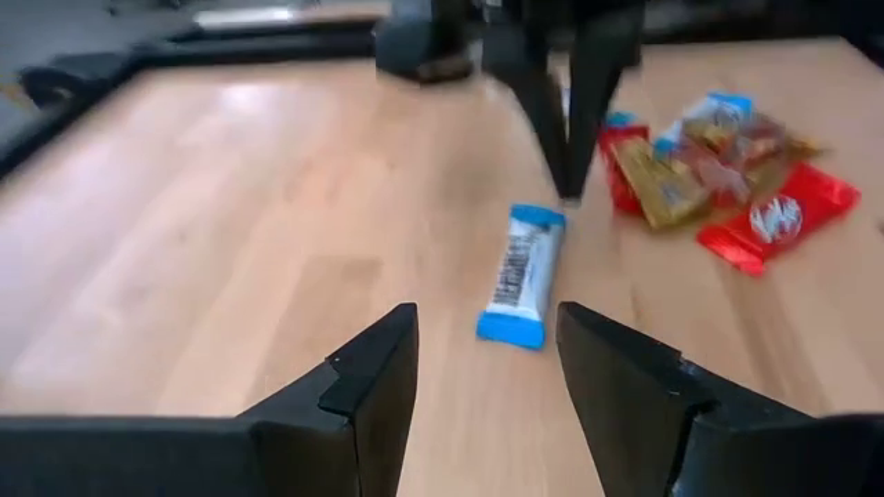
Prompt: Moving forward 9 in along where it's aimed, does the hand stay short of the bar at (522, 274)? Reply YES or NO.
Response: NO

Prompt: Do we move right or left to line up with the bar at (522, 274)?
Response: That's right.

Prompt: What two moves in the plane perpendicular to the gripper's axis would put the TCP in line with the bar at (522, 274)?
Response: It's 1.2 in right and 1.4 in down in the gripper's frame.

